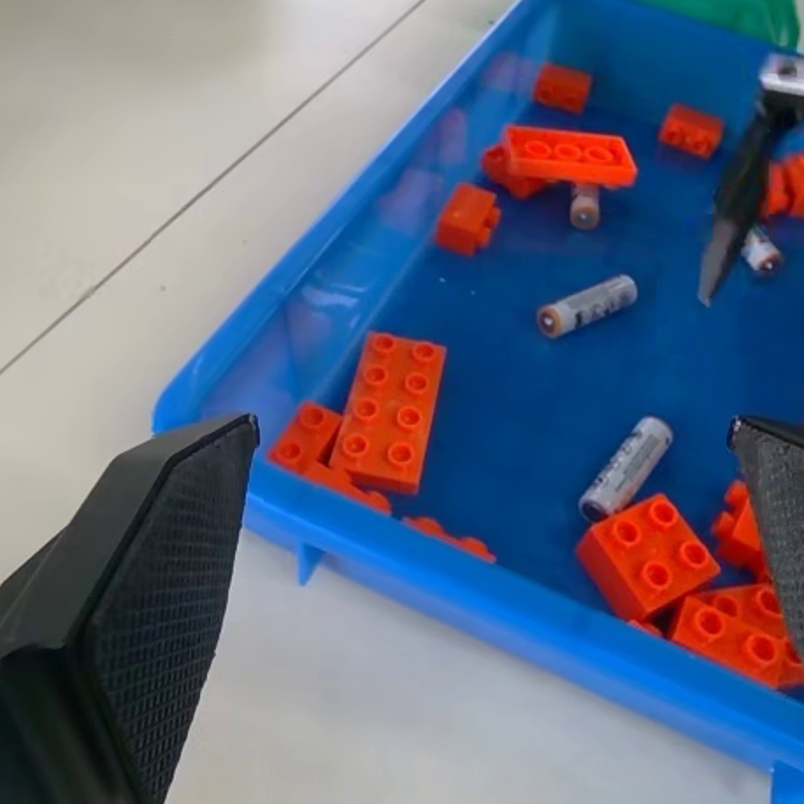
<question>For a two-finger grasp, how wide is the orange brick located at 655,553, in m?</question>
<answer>Best guess: 0.034 m.</answer>
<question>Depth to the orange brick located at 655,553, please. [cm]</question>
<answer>About 20.8 cm from the camera.</answer>
